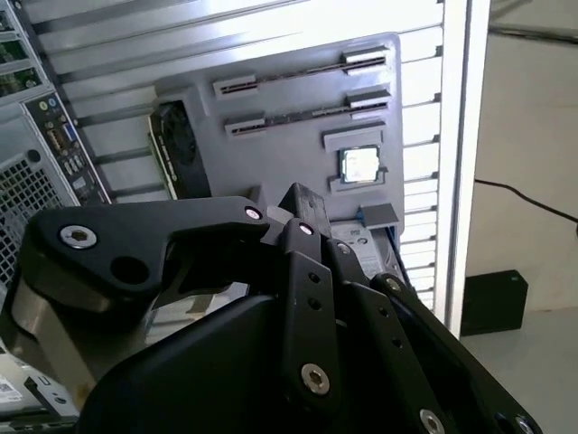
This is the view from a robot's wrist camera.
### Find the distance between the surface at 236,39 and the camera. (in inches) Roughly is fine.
12 in

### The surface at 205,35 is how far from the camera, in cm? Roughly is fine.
30 cm

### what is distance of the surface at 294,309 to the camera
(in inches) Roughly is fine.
3 in

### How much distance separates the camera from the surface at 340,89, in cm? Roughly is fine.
31 cm

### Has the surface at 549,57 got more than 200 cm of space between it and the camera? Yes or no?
no

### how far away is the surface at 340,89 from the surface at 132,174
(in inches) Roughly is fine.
9 in

